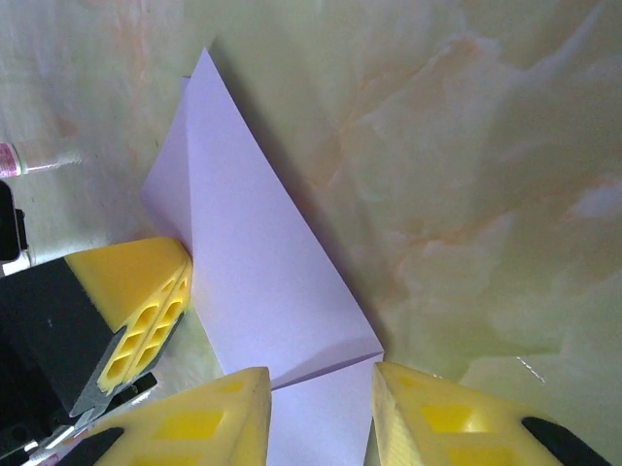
What distance along the pointing axis separates the jaws from the paper at (x=275, y=306)? Answer: The paper at (x=275, y=306): 39 mm.
At what distance from the camera does the pink label at (x=10, y=165) appear? Answer: The camera is 331 mm from the pink label at (x=10, y=165).
is the gripper right of the paper at (x=275, y=306) Answer: Yes.
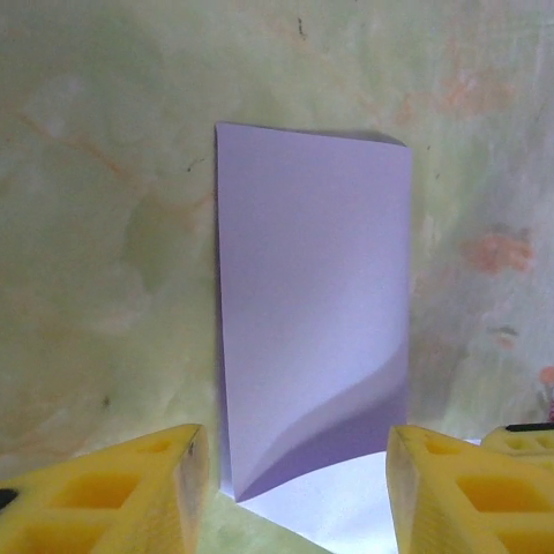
What distance along the pointing axis separates the jaws from the lilac paper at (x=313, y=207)? Answer: The lilac paper: 63 mm.
